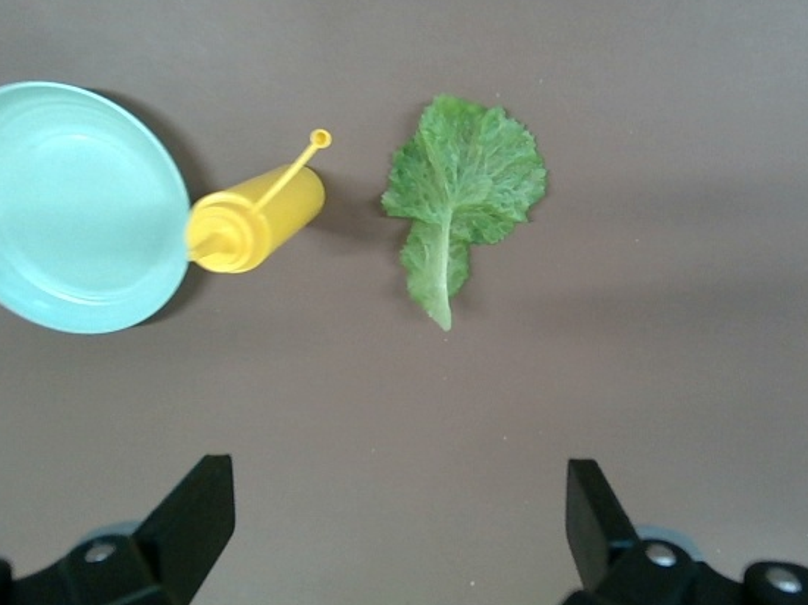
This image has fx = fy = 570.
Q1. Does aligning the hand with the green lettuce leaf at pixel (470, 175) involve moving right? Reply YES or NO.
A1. YES

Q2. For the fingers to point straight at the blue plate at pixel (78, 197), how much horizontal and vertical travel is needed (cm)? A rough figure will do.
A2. 28 cm to the left, 8 cm up

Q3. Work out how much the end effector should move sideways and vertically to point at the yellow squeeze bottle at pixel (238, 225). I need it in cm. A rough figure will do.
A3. 10 cm to the left, 6 cm up

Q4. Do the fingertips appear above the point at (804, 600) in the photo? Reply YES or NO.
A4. YES

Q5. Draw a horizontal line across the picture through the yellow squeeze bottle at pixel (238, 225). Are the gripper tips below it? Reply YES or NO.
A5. YES

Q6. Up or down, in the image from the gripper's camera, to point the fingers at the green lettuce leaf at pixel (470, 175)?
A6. up

